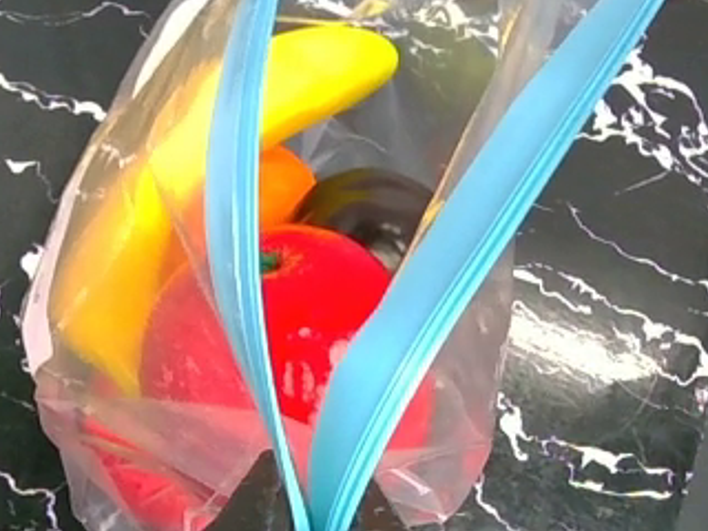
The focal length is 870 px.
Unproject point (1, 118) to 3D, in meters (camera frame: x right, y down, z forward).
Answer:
(-0.155, -0.064, 0.384)

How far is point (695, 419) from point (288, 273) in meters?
0.234

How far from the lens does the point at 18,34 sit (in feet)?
1.322

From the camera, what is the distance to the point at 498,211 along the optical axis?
4.58 inches

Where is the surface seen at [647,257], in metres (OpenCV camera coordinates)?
(0.133, -0.003, 0.397)

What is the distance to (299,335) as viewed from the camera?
200 millimetres

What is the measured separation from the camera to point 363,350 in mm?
110

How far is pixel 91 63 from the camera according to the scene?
402mm

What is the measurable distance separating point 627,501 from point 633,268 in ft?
0.347

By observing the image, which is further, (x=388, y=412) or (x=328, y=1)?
(x=328, y=1)

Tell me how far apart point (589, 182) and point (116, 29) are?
9.06 inches

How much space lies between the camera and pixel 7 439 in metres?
0.327

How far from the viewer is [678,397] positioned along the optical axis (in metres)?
0.371

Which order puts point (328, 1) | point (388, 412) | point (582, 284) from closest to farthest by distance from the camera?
1. point (388, 412)
2. point (582, 284)
3. point (328, 1)

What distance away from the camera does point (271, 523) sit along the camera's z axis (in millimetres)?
107

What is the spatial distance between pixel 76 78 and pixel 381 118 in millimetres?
139

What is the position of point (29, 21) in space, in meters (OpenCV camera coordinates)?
(-0.149, -0.111, 0.407)

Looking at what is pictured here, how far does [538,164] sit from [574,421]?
0.262 m

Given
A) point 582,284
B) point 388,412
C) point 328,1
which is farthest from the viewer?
point 328,1

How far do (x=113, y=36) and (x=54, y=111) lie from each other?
0.048m

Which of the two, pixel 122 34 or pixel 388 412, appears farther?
pixel 122 34

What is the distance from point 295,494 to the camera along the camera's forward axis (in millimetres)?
105
